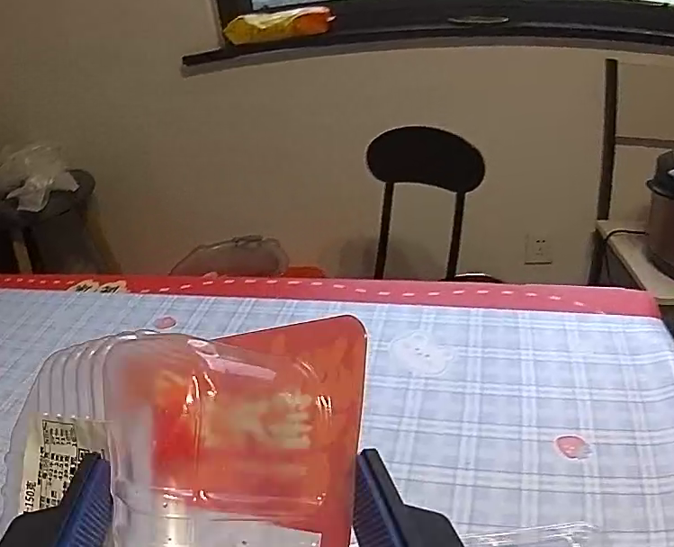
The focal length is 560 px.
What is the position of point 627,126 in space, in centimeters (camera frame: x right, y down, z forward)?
(76.2, -38.1, 125.3)

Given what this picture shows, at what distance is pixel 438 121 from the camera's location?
4.253ft

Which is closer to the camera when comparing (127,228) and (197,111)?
(197,111)

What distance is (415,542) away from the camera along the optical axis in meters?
0.084

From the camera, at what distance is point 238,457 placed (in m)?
0.104

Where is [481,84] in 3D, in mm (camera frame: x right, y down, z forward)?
(359, -450, 1245)

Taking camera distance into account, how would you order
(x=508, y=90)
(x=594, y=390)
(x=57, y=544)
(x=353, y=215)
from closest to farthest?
(x=57, y=544) → (x=594, y=390) → (x=508, y=90) → (x=353, y=215)

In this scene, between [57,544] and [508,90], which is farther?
[508,90]

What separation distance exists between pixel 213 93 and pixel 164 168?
9.71 inches

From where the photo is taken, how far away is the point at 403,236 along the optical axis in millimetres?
1455

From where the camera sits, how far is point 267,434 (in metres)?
0.108

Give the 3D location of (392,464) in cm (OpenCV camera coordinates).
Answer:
(4.6, 14.4, 40.5)

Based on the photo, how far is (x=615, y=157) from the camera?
1.295m

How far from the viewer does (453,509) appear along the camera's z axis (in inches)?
14.31

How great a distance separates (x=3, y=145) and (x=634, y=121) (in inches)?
67.46

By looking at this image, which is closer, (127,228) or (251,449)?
(251,449)

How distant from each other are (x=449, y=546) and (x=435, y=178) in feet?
3.245

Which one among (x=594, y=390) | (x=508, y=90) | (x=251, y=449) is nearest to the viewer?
(x=251, y=449)

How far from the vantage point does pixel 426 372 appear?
494 mm

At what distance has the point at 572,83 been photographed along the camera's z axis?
4.021 ft

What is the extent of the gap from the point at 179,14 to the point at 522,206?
0.979 meters

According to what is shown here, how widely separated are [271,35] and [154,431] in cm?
124.7

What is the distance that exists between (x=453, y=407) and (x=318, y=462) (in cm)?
36.5
